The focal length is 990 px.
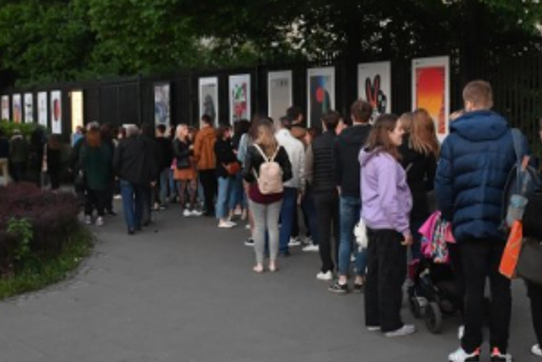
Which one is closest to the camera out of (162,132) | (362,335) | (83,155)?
(362,335)

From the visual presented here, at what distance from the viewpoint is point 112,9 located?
31.8 meters

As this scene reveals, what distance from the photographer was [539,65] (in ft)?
46.8

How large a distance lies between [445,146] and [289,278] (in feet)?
15.0

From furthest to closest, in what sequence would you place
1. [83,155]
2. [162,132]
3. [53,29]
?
[53,29]
[162,132]
[83,155]

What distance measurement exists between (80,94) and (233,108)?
8.99 metres

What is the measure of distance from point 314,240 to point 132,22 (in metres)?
18.9

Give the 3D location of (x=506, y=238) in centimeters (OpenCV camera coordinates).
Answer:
(165, 40, 681)

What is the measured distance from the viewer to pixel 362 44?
19.1m

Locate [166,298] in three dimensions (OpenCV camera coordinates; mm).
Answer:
(-1047, 1189, 10227)

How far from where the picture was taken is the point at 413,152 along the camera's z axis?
8435 mm

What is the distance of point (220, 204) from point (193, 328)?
763cm

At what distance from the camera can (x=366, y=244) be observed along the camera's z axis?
8.44 m

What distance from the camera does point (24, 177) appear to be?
26.6 m

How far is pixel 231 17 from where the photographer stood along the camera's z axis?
18.2m

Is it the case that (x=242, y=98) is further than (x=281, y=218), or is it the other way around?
(x=242, y=98)

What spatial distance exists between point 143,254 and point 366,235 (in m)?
5.77

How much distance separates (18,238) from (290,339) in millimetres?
4531

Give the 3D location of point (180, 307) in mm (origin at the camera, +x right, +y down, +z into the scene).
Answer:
(-857, 1218, 9712)

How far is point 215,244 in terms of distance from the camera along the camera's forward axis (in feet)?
46.9

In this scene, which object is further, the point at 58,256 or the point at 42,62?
the point at 42,62

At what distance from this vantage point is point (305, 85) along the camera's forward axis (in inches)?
751

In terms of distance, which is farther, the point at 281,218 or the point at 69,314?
the point at 281,218
